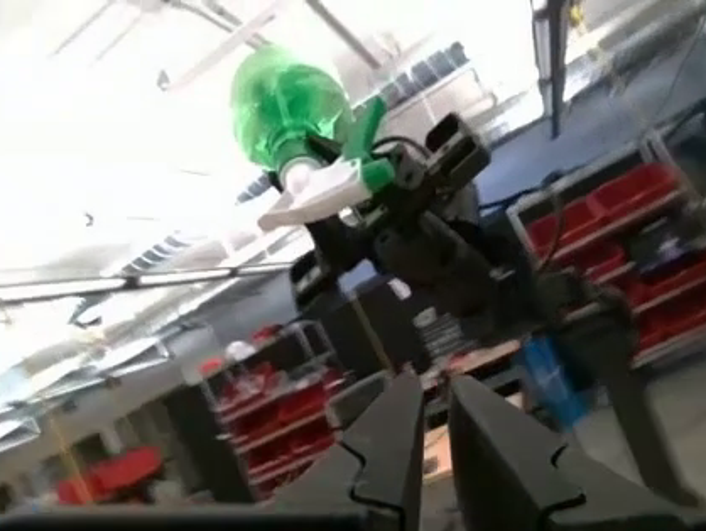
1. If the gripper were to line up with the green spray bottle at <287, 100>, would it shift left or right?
Left.
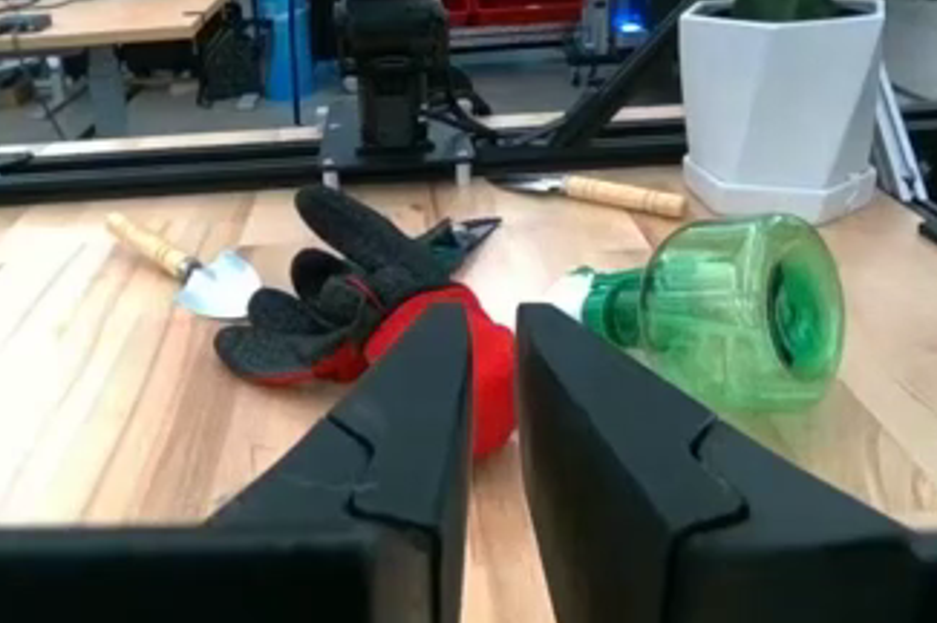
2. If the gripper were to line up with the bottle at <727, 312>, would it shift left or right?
Right.
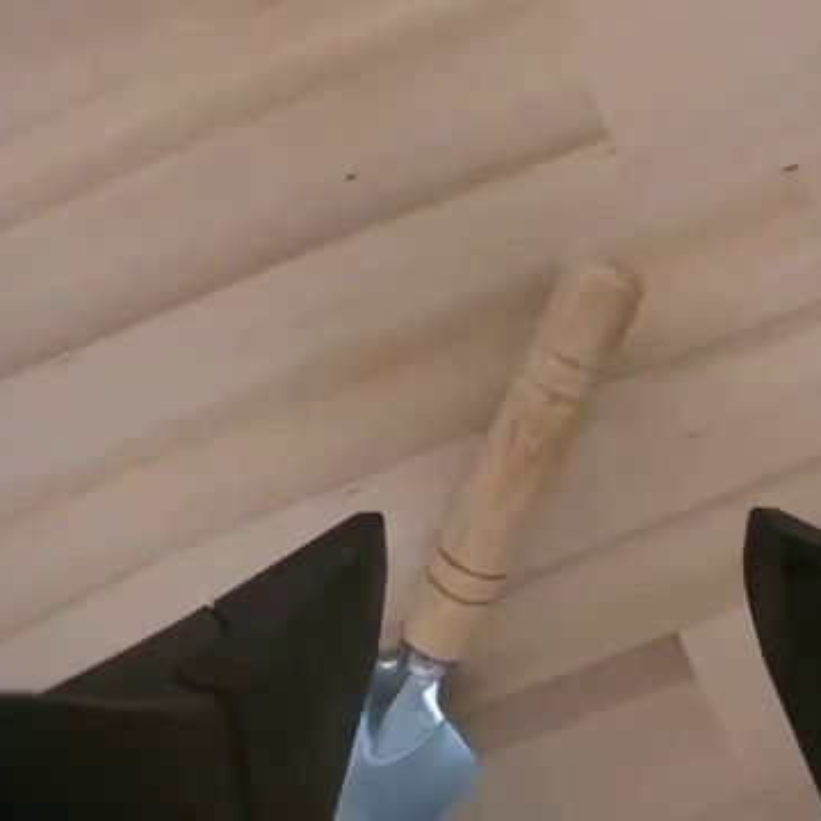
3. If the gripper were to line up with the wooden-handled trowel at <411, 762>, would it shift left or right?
Left.
